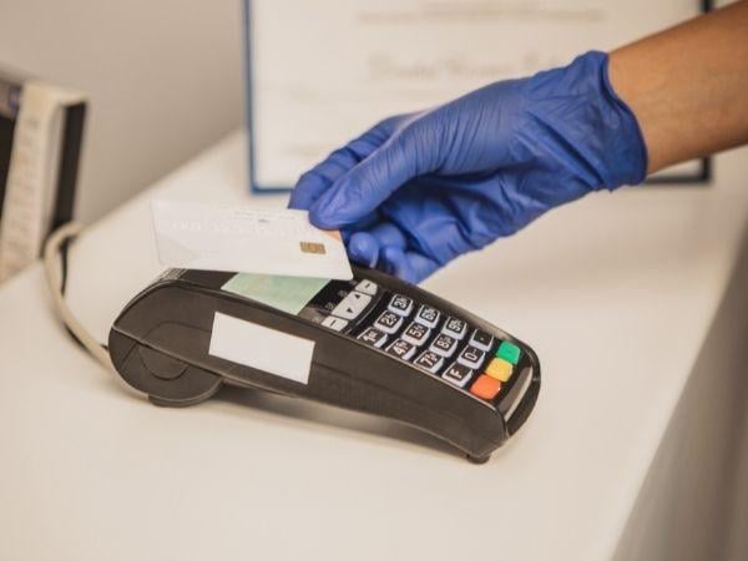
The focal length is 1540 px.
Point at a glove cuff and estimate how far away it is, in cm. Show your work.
Location: (615, 129)
Opposite edges: (594, 51), (630, 183)
Apparent size = sqrt((630 - 594)**2 + (183 - 51)**2) = 137 px
Physical size ~ 6.5 cm
Depth = focal length * physical size / apparent size = 1540 * 6.5 / 137 = 73.1 cm
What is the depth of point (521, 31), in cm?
86.0
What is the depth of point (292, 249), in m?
0.646
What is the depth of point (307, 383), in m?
0.635
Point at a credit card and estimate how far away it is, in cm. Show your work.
Location: (246, 241)
Opposite edges: (153, 228), (345, 256)
Apparent size = sqrt((345 - 153)**2 + (256 - 228)**2) = 194 px
Physical size ~ 8.1 cm
Depth = focal length * physical size / apparent size = 1540 * 8.1 / 194 = 64.3 cm
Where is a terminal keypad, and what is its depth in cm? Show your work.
Location: (425, 338)
Opposite edges: (340, 301), (513, 373)
Apparent size = sqrt((513 - 340)**2 + (373 - 301)**2) = 187 px
Physical size ~ 7.7 cm
Depth = focal length * physical size / apparent size = 1540 * 7.7 / 187 = 63.4 cm
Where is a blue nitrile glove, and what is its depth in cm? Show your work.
Location: (474, 168)
Opposite edges: (314, 223), (631, 114)
Apparent size = sqrt((631 - 314)**2 + (223 - 114)**2) = 335 px
Physical size ~ 15.7 cm
Depth = focal length * physical size / apparent size = 1540 * 15.7 / 335 = 72.2 cm
